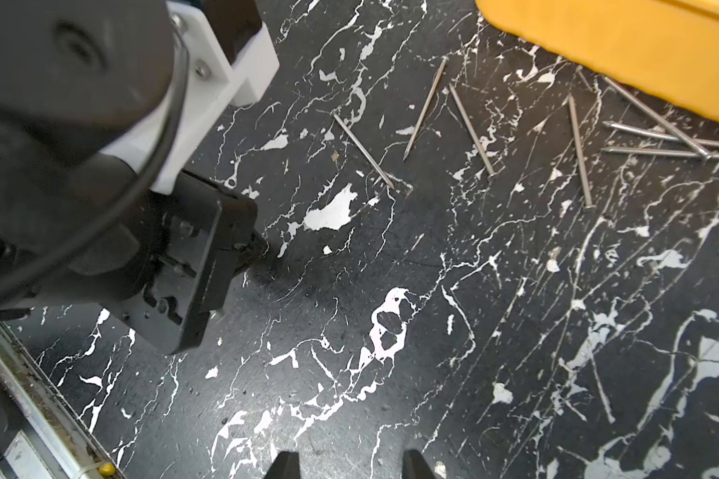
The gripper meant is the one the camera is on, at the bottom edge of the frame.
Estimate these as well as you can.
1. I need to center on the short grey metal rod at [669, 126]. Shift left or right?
My answer: right.
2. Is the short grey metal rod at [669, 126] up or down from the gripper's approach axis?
Shift up.
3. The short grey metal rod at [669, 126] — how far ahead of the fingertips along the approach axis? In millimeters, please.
Approximately 144 millimeters.
